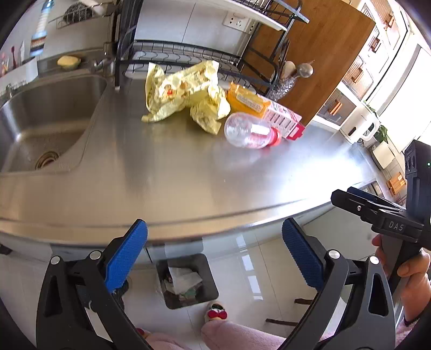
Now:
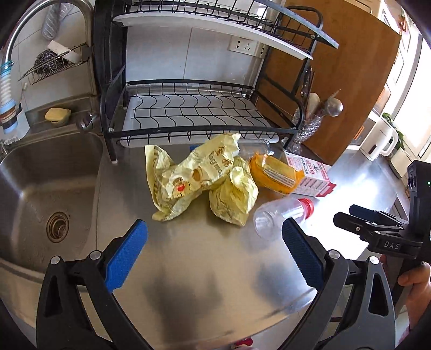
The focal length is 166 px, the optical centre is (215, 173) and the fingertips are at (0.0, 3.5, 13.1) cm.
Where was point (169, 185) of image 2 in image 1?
[161, 88]
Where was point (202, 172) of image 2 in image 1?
[187, 84]
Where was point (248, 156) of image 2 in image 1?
[226, 89]
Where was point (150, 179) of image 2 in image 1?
[147, 87]
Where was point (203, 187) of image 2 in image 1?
[186, 97]
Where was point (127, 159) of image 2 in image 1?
[127, 89]
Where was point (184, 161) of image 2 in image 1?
[175, 73]
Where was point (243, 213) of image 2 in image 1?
[216, 118]
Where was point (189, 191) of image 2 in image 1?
[175, 96]
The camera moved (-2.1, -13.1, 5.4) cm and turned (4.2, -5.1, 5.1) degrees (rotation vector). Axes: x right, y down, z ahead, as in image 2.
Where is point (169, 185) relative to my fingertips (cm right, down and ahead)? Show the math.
In image 1: (161, 88)
Lens distortion: too large to triangulate
Depth ≈ 20.5 cm
Right of the camera ≈ -5.8 cm
Down from the camera ≈ 1.6 cm
From the fingertips = (right, down, depth) - fingertips = (-5.8, 1.6, 20.5) - (0.0, 3.5, 13.1) = (-5.8, -1.9, 7.4) cm
Is that point where the fingertips would close? no
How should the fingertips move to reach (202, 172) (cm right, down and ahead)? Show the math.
In image 1: (187, 84)
Lens distortion: too large to triangulate
Depth ≈ 21.9 cm
Right of the camera = (x - centre x) * depth / focal length = (202 - 215) * 21.9 / 166 = -1.7 cm
Down from the camera = (y - centre y) * depth / focal length = (172 - 173) * 21.9 / 166 = -0.1 cm
From the fingertips = (right, down, depth) - fingertips = (-1.7, -0.1, 21.9) - (0.0, 3.5, 13.1) = (-1.7, -3.6, 8.8) cm
Is that point where the fingertips would close? no
